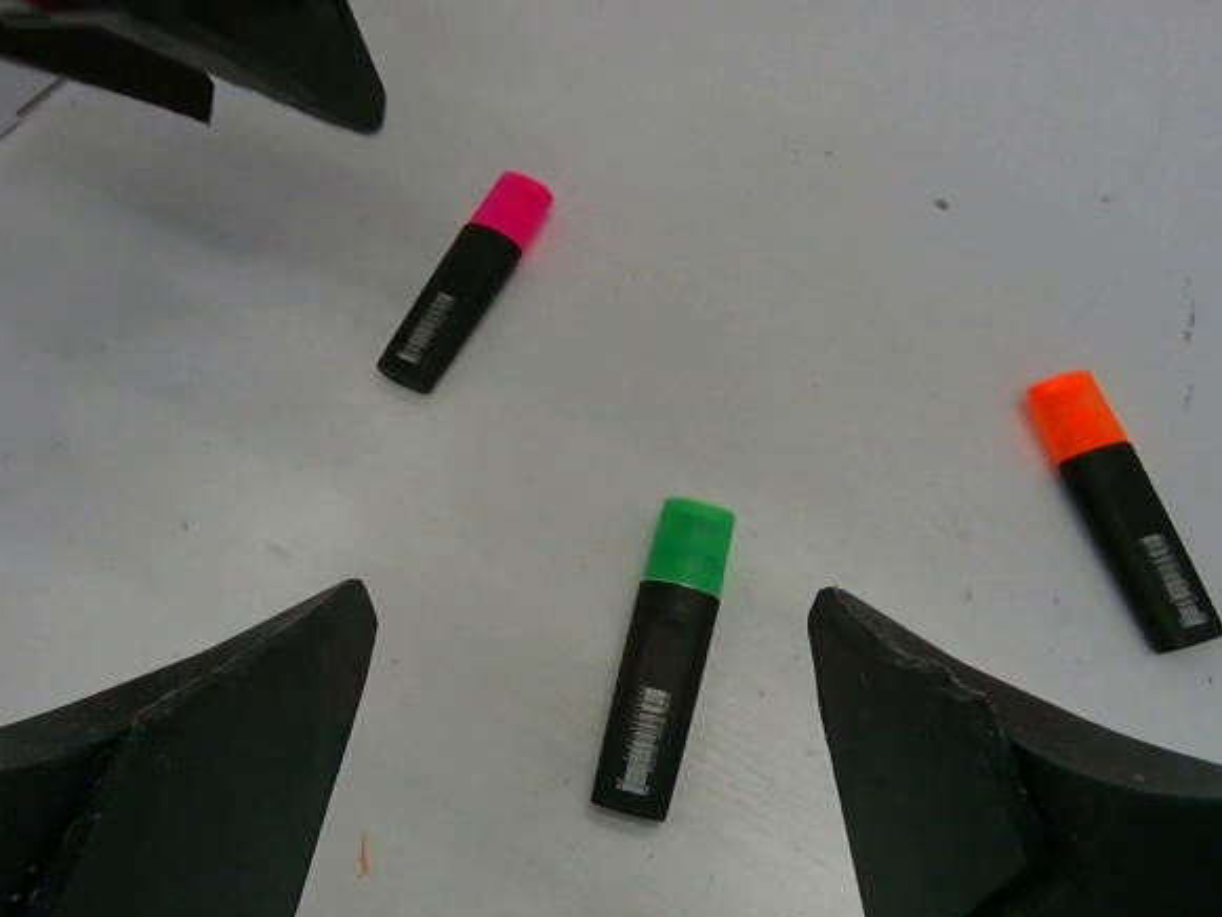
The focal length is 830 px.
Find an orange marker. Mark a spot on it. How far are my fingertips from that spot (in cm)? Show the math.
Where the fingertips would meet: pixel (588, 609), depth ≈ 14.9 cm
Orange marker: pixel (1082, 436), depth ≈ 29.5 cm
Ahead = object depth − fingertip depth = 29.5 − 14.9 = 14.6 cm
Right of the fingertips ≈ 17.2 cm
Down from the fingertips ≈ -4.6 cm
Straight-line distance = √(ahead² + right² + down²) = √(14.6² + 17.2² + (-4.6)²) = 23.0 cm
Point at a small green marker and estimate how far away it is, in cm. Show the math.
Position in the image: (676, 608)
Edges: (628, 812), (701, 500)
Apparent size = √((701 − 628)² + (812 − 500)²) = 320 px
True size ≈ 10.4 cm
Depth = focal length × true size ÷ apparent size = 830 × 10.4 ÷ 320 = 27.0 cm
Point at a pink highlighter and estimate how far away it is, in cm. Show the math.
Position in the image: (489, 247)
Edges: (440, 265), (494, 299)
Apparent size = √((494 − 440)² + (299 − 265)²) = 64 px
True size ≈ 2.6 cm
Depth = focal length × true size ÷ apparent size = 830 × 2.6 ÷ 64 = 33.7 cm
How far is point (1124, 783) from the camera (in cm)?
6.5
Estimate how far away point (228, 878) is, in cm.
9.8
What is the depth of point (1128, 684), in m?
0.27
